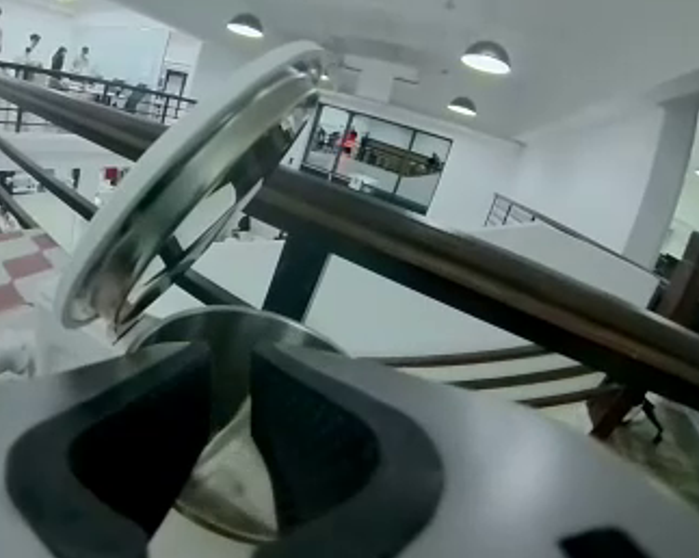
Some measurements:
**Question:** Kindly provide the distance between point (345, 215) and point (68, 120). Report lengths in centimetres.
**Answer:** ~63 centimetres

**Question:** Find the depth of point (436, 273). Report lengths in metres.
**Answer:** 0.38 metres.

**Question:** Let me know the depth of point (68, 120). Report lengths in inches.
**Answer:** That's 18 inches.

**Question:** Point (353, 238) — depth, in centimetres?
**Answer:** It's 39 centimetres away.

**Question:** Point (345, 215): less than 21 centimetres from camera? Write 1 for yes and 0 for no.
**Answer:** 0

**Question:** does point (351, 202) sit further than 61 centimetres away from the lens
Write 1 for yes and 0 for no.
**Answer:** 0

